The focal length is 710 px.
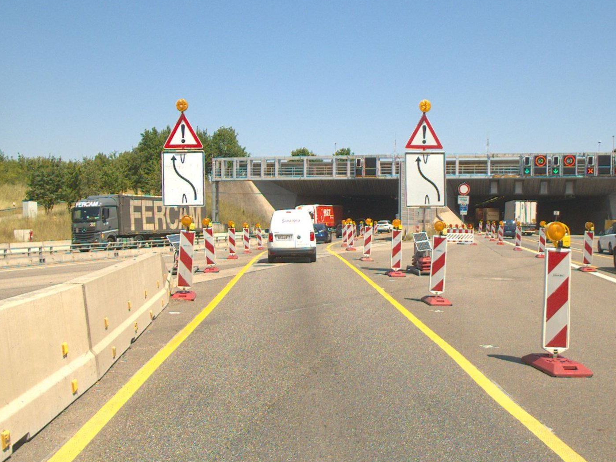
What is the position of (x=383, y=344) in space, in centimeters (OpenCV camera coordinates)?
(97, 138, 915)

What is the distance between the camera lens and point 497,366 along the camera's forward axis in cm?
777

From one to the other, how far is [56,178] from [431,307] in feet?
199

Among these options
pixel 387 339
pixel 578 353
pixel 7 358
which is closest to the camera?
pixel 7 358

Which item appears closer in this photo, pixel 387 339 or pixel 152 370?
pixel 152 370

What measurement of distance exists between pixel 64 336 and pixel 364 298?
895 centimetres

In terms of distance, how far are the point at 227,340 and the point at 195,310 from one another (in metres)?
2.97

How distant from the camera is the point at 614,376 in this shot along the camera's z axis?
7.39 m

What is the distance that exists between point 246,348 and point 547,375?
3.56 m

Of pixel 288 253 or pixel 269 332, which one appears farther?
pixel 288 253

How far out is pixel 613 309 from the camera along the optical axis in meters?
13.1

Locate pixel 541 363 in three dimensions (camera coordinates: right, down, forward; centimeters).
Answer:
(255, 138, 778)

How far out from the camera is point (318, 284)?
1753 cm

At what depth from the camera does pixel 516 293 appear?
52.4 ft

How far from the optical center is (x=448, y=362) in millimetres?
8015

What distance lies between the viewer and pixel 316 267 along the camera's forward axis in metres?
23.4

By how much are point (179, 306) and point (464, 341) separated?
555 cm

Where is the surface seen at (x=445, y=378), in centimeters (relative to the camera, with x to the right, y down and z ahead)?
(141, 144, 733)

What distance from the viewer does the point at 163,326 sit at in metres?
10.4

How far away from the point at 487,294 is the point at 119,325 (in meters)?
9.76

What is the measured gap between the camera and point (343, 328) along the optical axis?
1055cm

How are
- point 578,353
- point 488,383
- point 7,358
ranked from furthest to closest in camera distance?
1. point 578,353
2. point 488,383
3. point 7,358

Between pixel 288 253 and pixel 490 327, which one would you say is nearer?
pixel 490 327
